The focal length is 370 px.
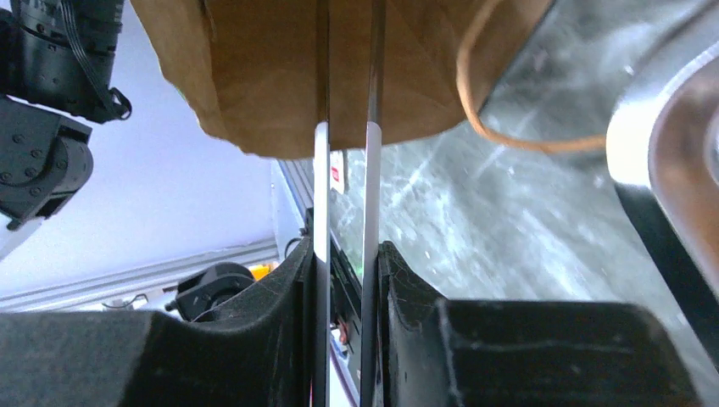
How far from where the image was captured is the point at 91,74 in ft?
0.91

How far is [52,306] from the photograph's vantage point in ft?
1.91

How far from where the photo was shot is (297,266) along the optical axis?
110mm

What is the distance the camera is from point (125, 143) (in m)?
0.49

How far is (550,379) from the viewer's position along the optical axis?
0.03m

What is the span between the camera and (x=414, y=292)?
0.09 m

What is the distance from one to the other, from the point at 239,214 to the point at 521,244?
577 mm

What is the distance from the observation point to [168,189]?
0.57 metres

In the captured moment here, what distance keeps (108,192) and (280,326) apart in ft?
1.90

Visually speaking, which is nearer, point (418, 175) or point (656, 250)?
point (656, 250)

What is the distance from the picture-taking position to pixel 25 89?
0.872ft

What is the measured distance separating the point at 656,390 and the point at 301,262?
0.10 m

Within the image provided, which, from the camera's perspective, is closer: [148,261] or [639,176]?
[639,176]

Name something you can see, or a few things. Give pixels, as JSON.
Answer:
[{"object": "twisted handle", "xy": [482, 128]}]

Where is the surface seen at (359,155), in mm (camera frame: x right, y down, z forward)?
(-6, -37, 298)

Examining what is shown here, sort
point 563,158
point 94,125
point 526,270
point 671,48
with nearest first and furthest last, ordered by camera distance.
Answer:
point 671,48
point 563,158
point 526,270
point 94,125

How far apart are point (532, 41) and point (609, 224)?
0.236ft

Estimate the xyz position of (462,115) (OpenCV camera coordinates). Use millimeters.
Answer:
(47, -42, 179)
